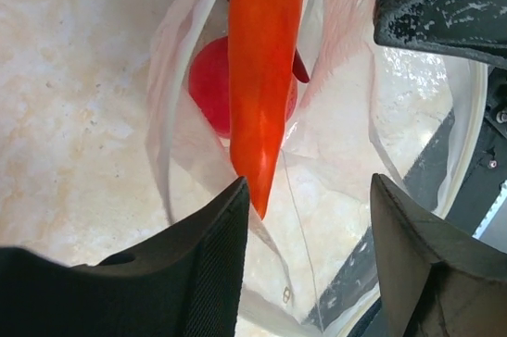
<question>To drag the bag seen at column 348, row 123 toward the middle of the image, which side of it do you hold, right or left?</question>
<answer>left</answer>
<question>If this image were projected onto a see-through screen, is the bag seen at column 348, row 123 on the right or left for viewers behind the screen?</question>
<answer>left</answer>
